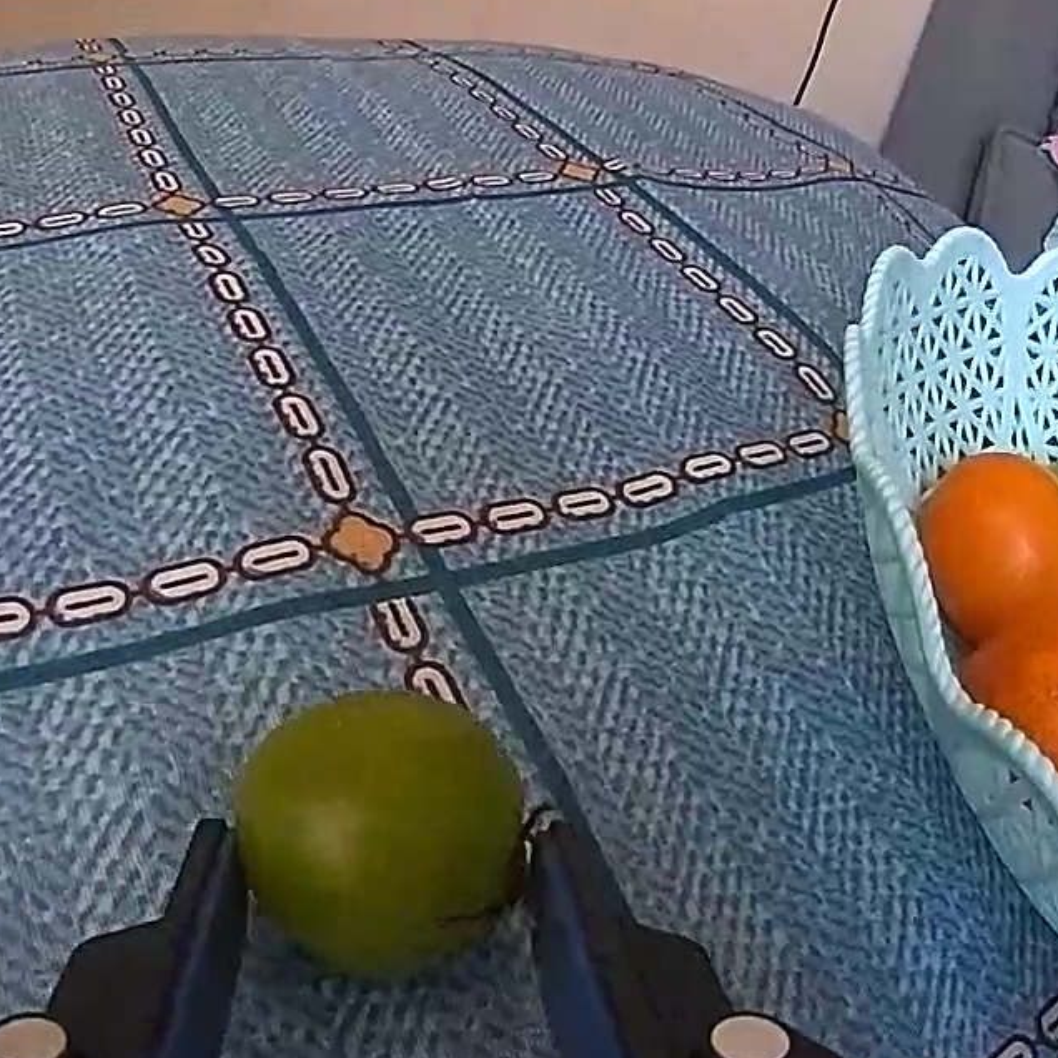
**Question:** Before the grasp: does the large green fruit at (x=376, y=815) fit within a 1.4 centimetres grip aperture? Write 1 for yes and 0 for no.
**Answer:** 0

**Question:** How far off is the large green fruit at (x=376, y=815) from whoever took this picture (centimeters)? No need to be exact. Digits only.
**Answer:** 11

